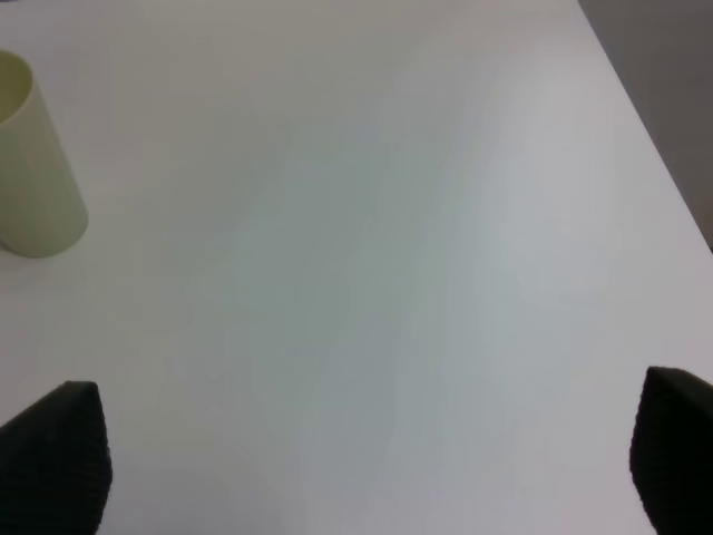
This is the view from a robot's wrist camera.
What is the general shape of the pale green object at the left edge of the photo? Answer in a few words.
A hollow cylinder, like a cup
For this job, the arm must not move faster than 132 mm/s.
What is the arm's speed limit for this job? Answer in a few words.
132 mm/s
Along the gripper's pointing direction, how far is the fingertip plane from the pale green cup at (x=33, y=178) (cm)? A rough figure will do. Number only.
28
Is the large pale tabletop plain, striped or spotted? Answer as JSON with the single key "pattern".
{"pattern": "plain"}
Which way is the pale green cup at (x=33, y=178) from the fingertips, left or right, and how far (cm)? A rough figure will do. Number only. Positive means left.
18
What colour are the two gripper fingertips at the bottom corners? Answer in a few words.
Black
